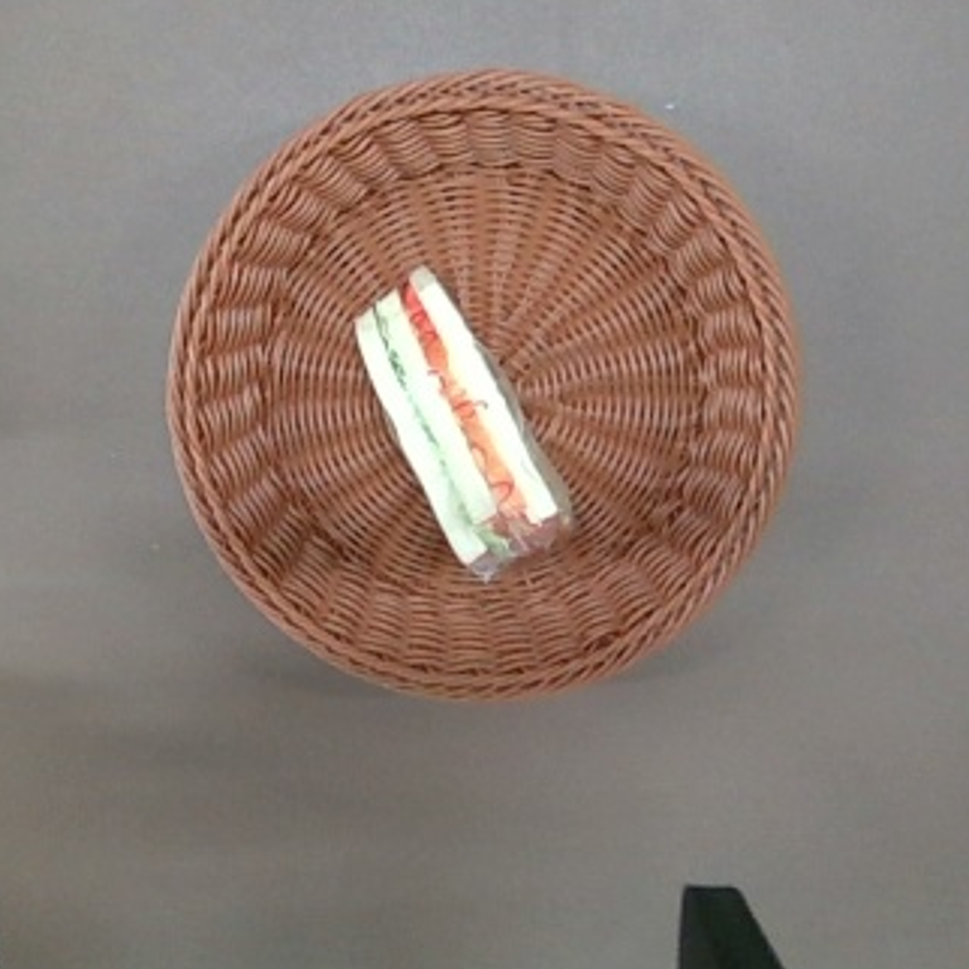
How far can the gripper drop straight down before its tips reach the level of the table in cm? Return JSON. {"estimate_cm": 45.3}
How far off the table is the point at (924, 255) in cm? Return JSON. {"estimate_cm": 0.0}
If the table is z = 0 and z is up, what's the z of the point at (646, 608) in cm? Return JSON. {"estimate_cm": 4.5}
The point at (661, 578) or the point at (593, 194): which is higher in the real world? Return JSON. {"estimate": "point at (661, 578)"}
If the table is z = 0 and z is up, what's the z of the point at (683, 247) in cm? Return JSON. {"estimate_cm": 3.1}
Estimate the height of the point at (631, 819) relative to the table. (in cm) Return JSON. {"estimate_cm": 0.0}
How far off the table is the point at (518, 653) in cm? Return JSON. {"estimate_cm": 4.1}
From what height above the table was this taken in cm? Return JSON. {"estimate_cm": 60.0}
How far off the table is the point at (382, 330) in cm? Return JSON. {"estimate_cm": 5.8}
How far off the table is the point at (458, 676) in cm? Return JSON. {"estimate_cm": 5.2}
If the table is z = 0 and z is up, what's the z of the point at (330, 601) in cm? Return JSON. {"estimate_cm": 3.8}
